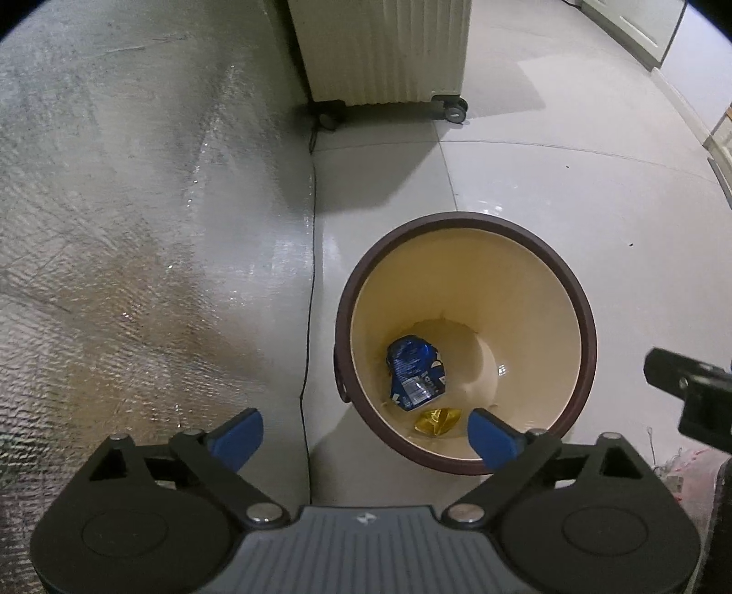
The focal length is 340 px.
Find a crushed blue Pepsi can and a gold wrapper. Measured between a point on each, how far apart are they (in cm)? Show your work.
Crushed blue Pepsi can: at (412, 359), depth ≈ 49.4 cm
Gold wrapper: at (438, 421), depth ≈ 50.5 cm
Offset across the image ≈ 10.7 cm
Depth offset = 50.5 - 49.4 = 1.1 cm
Total distance = √(offset across the image² + depth offset²) = √(10.7² + 1.1²) = 10.8 cm
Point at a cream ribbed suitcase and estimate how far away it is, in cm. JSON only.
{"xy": [364, 50], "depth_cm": 50.9}
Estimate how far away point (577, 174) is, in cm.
63.1
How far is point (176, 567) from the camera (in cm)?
4.0
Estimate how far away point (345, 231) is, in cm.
62.7
